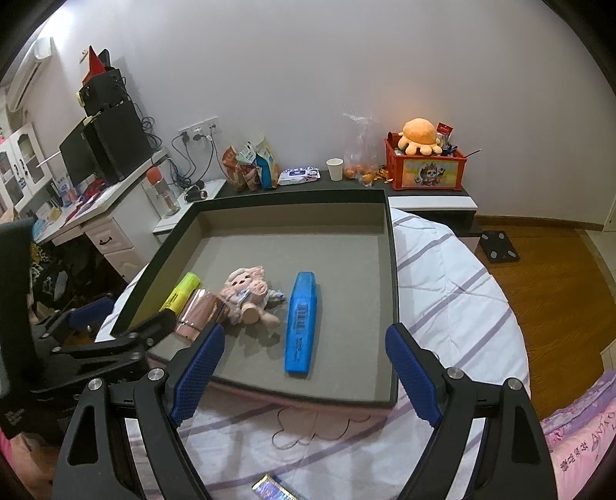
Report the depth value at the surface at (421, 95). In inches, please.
29.7 in.

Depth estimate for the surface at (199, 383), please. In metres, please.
0.080 m.

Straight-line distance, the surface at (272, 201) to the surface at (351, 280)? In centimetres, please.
14.8 cm.

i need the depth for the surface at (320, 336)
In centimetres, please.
21.6 cm.

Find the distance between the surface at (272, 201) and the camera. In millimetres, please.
309 mm.

